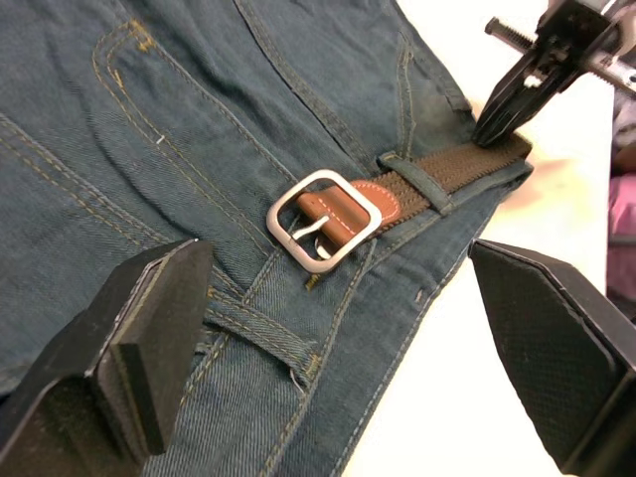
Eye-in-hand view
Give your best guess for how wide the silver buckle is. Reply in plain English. Somewhere near 4.2 cm.
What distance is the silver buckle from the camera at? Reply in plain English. Estimated at 17.0 cm.
